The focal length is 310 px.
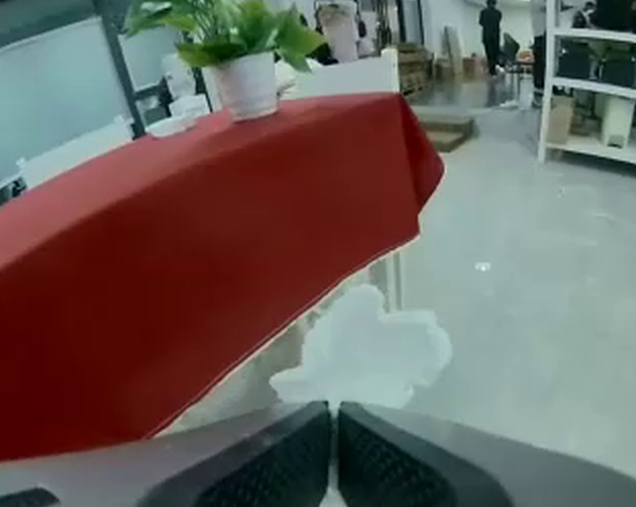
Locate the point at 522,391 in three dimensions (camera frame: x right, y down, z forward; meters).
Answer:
(0.589, 0.404, 0.735)

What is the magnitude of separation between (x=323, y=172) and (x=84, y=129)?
3.601 m

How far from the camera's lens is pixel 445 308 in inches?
42.55

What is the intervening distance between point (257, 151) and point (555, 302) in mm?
1186

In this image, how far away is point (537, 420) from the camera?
0.656 meters

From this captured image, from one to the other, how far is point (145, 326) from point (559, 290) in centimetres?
133.1

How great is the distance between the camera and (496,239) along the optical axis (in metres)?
1.358

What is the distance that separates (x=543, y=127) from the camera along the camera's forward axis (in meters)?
1.875

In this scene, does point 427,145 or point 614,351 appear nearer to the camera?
point 427,145

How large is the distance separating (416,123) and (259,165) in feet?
1.037

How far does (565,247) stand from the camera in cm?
118.7

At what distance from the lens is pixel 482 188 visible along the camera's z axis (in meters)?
1.819

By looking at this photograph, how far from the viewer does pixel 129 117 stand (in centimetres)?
298.6

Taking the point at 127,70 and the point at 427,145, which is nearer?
the point at 427,145

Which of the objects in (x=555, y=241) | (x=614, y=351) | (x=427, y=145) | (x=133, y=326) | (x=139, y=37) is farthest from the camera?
(x=139, y=37)

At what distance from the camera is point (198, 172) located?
277 mm

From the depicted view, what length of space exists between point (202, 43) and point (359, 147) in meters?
0.266

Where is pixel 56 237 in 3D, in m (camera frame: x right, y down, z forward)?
(-0.206, -0.013, 0.202)

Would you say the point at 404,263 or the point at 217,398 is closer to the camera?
the point at 217,398

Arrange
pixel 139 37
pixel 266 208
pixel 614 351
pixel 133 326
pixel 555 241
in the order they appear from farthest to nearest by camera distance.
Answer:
pixel 139 37, pixel 555 241, pixel 614 351, pixel 266 208, pixel 133 326

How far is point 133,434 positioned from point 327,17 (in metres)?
4.932

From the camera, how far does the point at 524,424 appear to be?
658 millimetres

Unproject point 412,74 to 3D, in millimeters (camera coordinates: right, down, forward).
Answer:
(1288, -2499, 3790)
